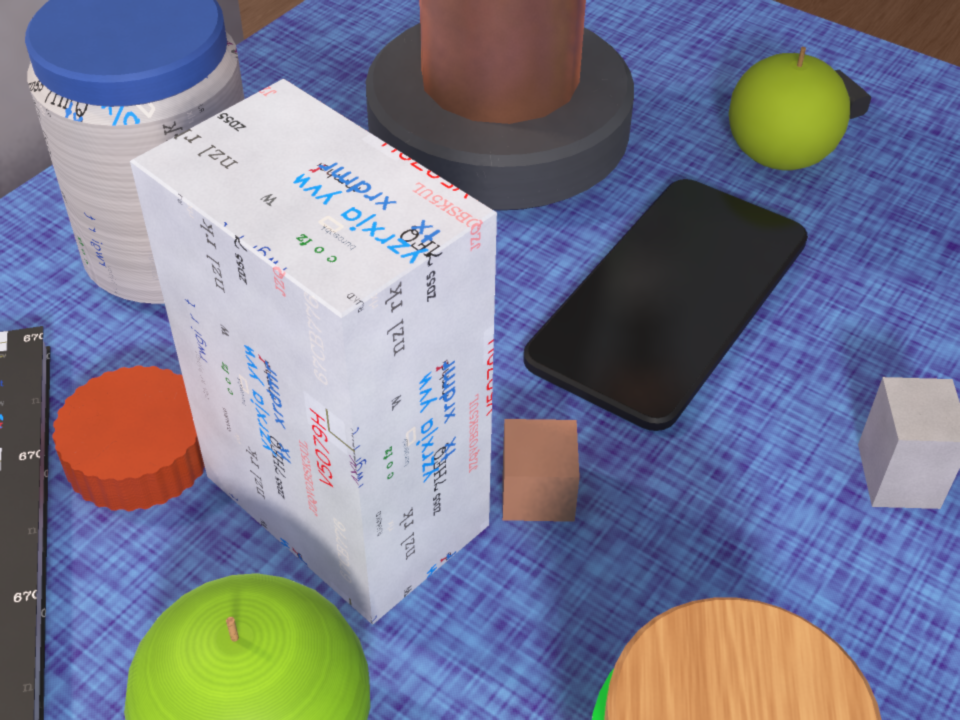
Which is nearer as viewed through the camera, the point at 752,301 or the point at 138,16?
the point at 138,16

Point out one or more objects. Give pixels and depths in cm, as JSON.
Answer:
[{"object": "box", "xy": [330, 336], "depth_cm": 36.0}, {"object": "cube", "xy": [540, 470], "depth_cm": 48.2}]

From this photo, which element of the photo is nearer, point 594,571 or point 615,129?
point 594,571

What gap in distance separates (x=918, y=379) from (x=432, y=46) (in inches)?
11.03

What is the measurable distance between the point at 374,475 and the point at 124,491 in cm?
13.6

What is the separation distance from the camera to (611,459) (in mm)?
523

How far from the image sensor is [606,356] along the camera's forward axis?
552 mm

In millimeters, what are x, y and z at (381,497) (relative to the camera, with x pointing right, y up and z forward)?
(-33, -46, 420)

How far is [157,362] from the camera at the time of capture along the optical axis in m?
0.558

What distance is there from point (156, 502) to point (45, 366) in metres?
0.096

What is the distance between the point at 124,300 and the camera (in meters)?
0.585

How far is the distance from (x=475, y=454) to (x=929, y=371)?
0.752 feet

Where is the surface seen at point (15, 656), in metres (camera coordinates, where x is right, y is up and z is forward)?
(-0.165, -0.105, 0.443)

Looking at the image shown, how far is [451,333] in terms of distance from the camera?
0.398 m

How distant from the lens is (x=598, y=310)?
1.876 ft

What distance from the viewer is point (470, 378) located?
42.3 centimetres

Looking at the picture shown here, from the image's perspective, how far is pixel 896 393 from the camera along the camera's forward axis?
1.617ft

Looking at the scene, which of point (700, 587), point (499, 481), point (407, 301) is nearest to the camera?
point (407, 301)
